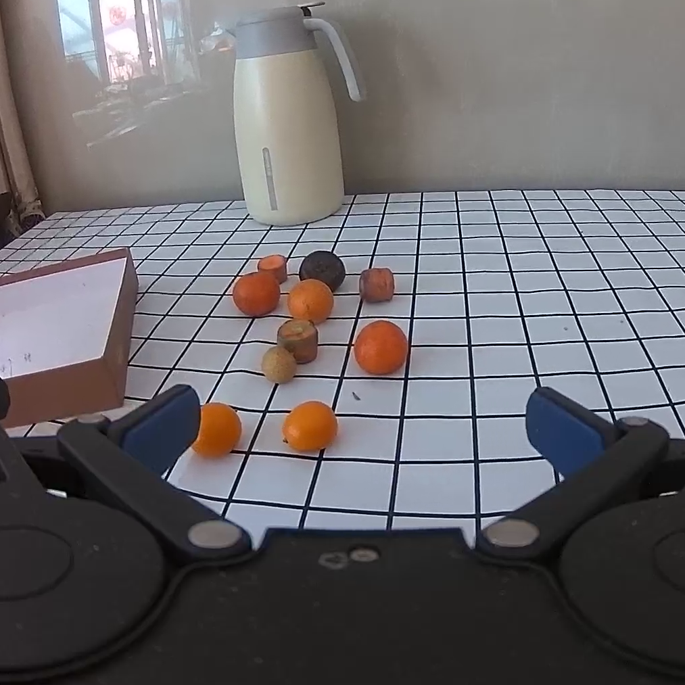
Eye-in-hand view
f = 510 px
Prompt: Reading the photo row by row from the bottom, which of the large orange at (379, 344) or the cream thermos jug would you reach first?
Response: The large orange.

Prompt: Stretching a string straight from the camera to each, which of the large orange at (379, 344) or the cream thermos jug needs less string?
Response: The large orange.

Prompt: Cropping away the upper part of the picture bit by bit, which of the dark round fruit at (318, 265) or the cream thermos jug is the last to remain?
Response: The dark round fruit.

Prompt: If the camera were focused on the cream thermos jug, would switching to the large orange at (379, 344) mean focusing farther away?
Response: No.

